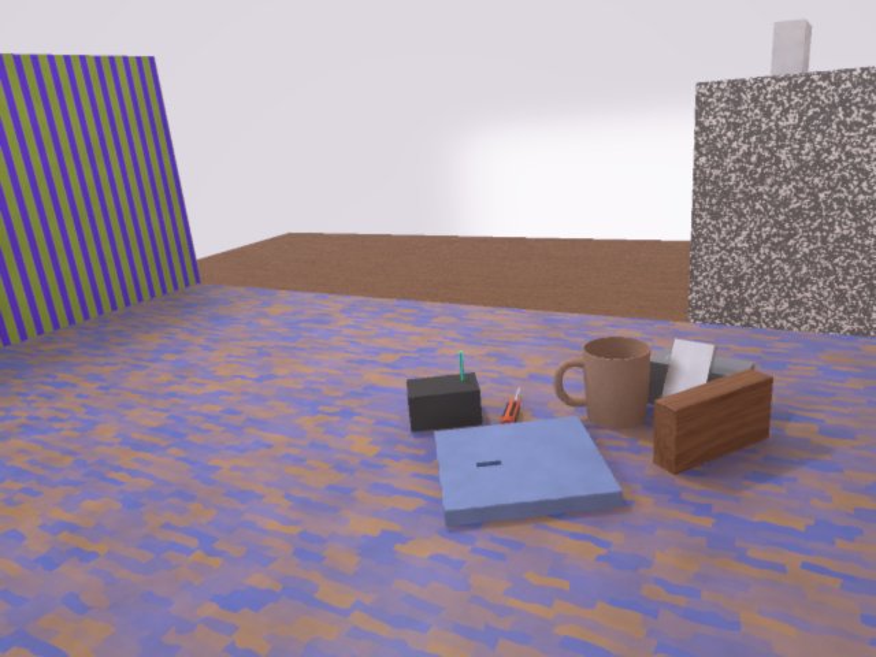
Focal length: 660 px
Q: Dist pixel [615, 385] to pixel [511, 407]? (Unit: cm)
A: 12.3 centimeters
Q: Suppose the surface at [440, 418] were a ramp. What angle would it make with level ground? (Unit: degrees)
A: 90 deg
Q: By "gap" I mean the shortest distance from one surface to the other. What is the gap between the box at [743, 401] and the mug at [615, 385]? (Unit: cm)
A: 6.3 centimeters
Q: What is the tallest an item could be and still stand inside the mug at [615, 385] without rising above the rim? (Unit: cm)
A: 7.7 centimeters
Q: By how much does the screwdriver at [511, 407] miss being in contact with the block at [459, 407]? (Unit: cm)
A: 2.2 centimeters
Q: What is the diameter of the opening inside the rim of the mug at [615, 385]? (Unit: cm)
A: 7.0 centimeters
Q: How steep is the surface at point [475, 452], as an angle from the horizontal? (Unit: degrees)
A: 0 deg
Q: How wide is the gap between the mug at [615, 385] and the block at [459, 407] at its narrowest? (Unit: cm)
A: 8.2 centimeters
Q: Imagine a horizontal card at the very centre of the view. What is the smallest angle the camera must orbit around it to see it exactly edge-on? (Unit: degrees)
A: 18 deg
